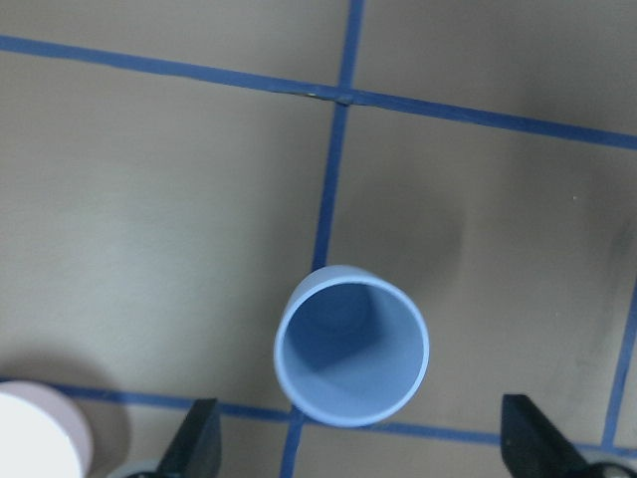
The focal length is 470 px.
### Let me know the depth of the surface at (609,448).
15 in

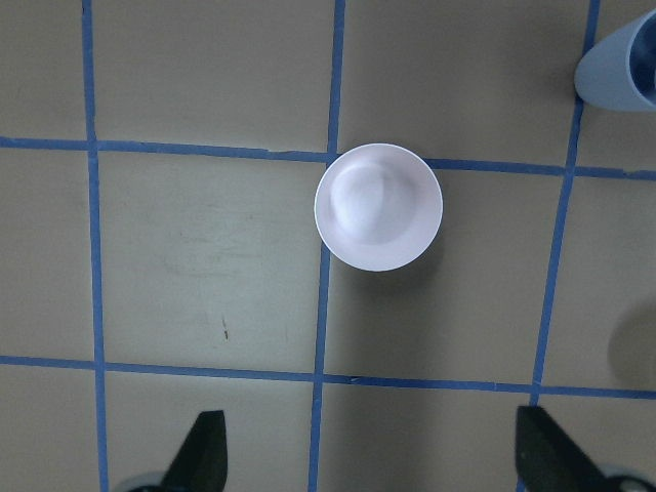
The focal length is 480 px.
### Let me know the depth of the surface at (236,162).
19 in

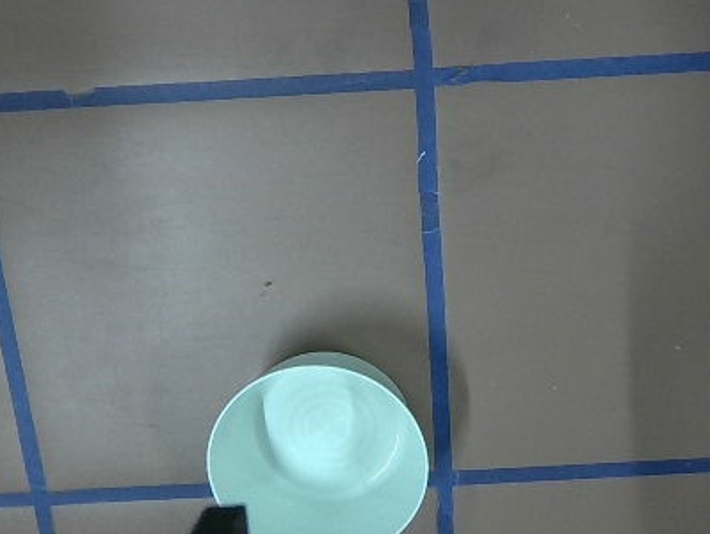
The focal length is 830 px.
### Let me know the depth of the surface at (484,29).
16 in

